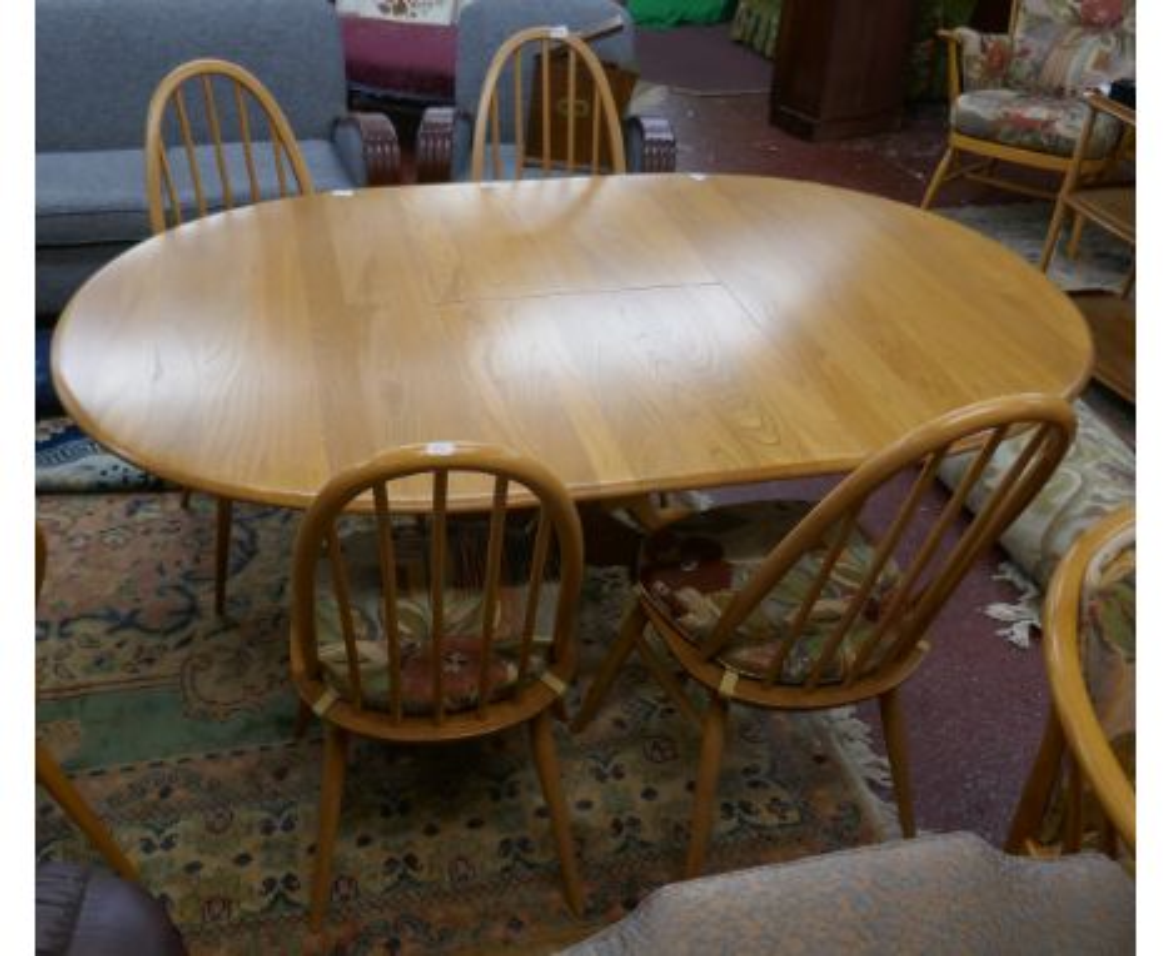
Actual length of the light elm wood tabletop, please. About 4.8 feet
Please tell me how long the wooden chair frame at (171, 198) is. About 3.1 feet
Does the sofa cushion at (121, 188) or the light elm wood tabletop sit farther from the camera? The sofa cushion
